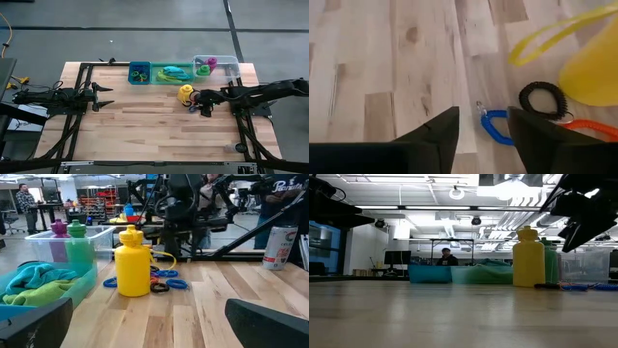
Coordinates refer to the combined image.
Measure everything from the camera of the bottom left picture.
how big is the drink can located at (x=277, y=246) lengthwise Around 146 mm
